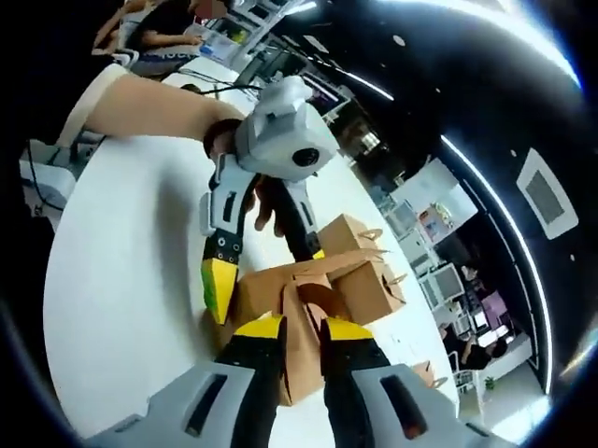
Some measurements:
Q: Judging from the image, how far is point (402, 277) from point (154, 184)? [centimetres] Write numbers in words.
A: forty-one centimetres
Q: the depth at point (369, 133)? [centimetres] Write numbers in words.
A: four hundred eighty-four centimetres
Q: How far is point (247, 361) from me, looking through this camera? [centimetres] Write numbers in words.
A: six centimetres
